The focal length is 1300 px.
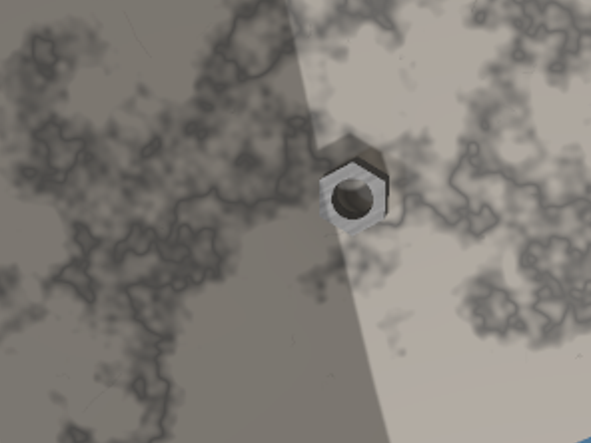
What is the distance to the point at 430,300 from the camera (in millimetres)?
329

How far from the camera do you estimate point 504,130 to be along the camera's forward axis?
1.037 ft

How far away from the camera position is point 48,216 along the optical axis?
1.125 feet

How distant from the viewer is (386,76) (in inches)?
12.55

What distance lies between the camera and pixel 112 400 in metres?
0.35

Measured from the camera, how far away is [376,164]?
1.063ft
